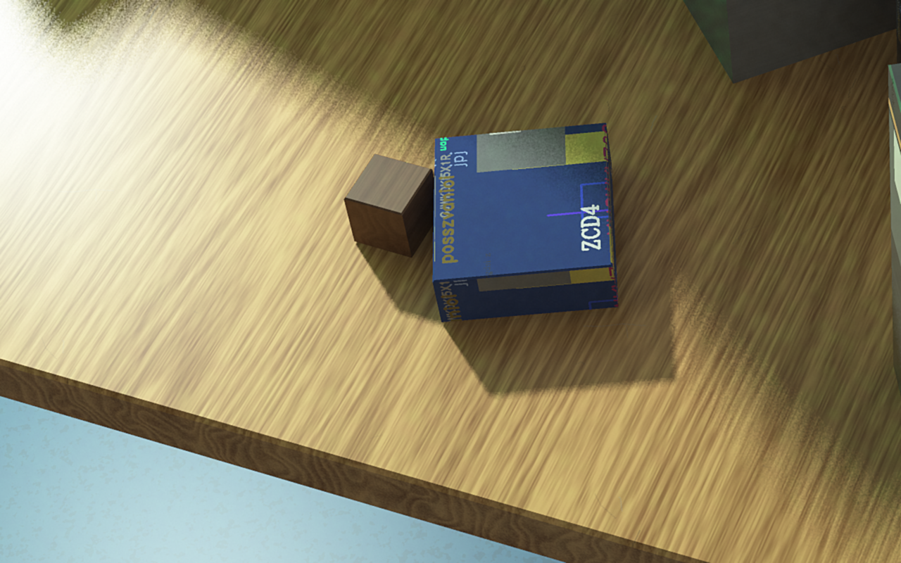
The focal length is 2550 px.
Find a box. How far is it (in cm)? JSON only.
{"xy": [524, 223], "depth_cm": 111.3}
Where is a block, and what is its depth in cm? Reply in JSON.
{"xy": [391, 205], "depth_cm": 112.9}
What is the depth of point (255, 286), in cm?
114.9
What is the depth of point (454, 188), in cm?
113.2
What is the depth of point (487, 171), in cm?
113.6
